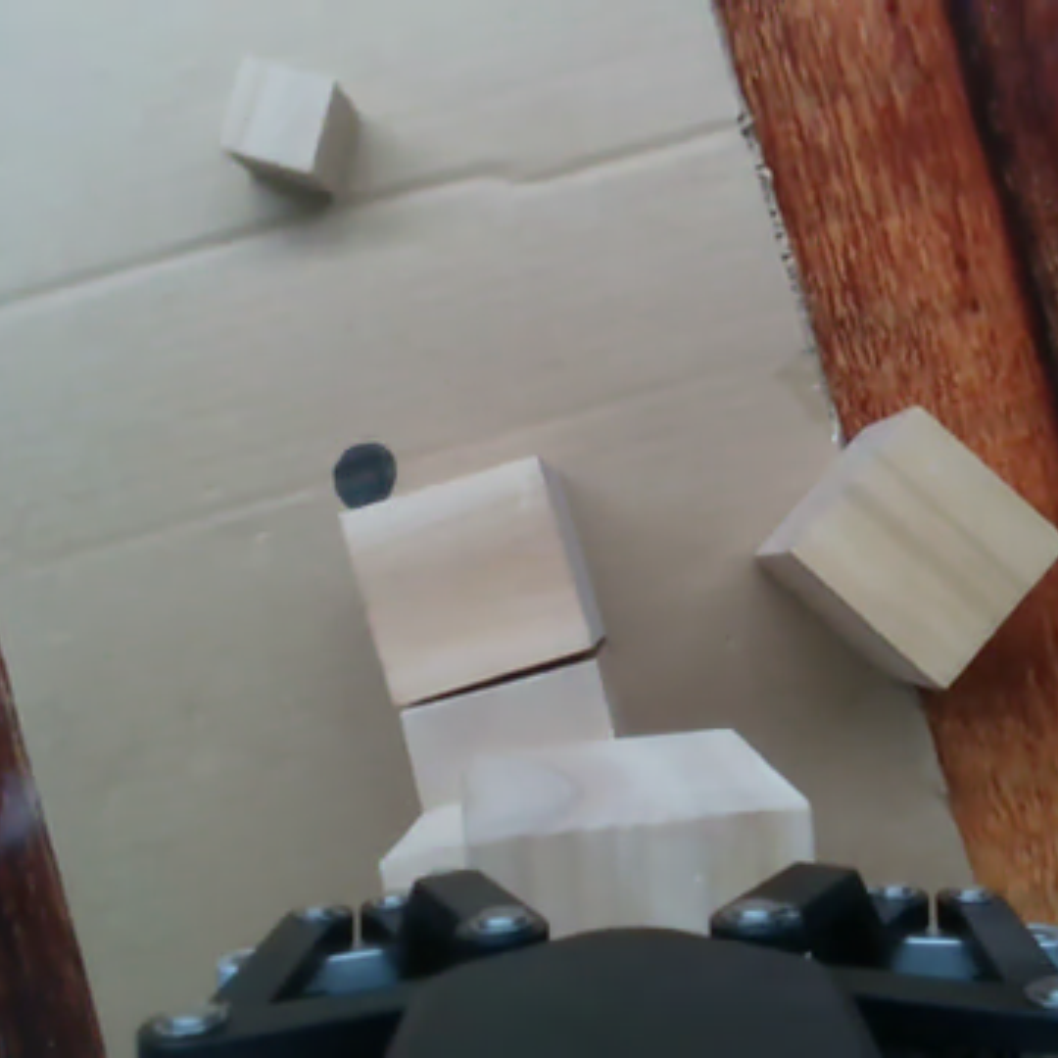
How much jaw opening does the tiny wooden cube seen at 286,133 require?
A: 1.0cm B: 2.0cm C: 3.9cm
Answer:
C
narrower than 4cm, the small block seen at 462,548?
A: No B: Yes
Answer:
A
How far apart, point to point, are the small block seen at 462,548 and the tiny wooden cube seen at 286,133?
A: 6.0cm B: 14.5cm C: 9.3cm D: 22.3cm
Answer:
B
